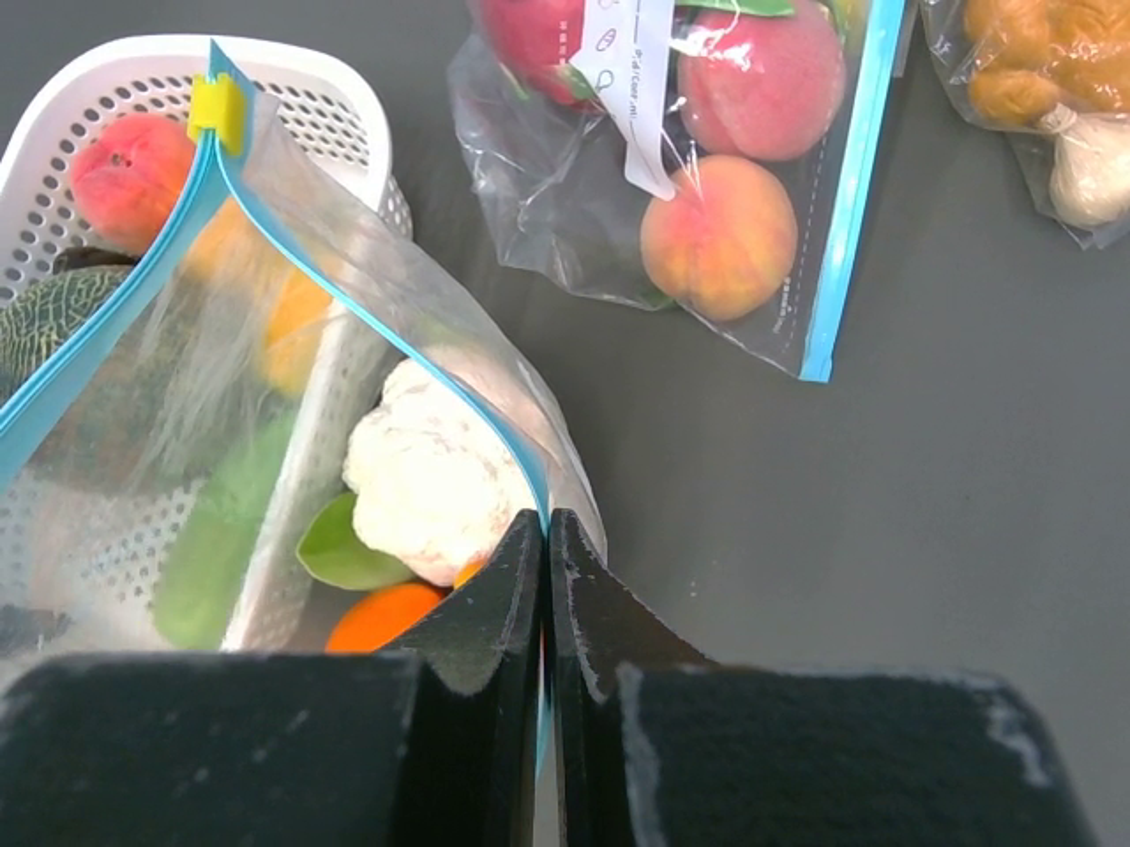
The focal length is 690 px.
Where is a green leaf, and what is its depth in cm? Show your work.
Position in the image: (336, 556)
Endpoints: (318, 515), (373, 589)
Size in pixels = √((373 - 318)² + (589 - 515)²) = 92 px
Real size ≈ 4.3 cm
Distance from the camera = focal length × real size / size in pixels = 690 × 4.3 / 92 = 32.2 cm
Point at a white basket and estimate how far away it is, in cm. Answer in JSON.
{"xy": [135, 74], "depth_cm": 38.9}
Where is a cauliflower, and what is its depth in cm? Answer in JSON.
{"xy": [442, 489], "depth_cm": 29.9}
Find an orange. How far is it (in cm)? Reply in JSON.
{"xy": [394, 609], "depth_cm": 30.9}
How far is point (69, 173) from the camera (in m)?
0.40
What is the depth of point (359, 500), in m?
0.32
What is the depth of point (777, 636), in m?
0.33
